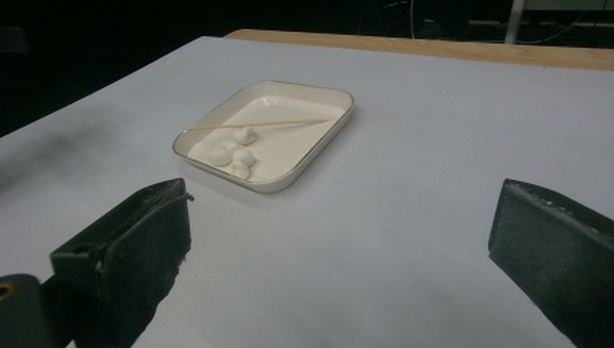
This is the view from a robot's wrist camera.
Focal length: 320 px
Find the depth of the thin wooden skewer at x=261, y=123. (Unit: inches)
13.5 inches.
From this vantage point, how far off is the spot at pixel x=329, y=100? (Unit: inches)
13.4 inches.
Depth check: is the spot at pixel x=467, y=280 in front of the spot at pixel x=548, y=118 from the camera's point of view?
Yes.
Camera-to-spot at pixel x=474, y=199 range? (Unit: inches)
8.6 inches.
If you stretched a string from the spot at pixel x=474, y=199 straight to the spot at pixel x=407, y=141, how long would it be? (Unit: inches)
3.2 inches.
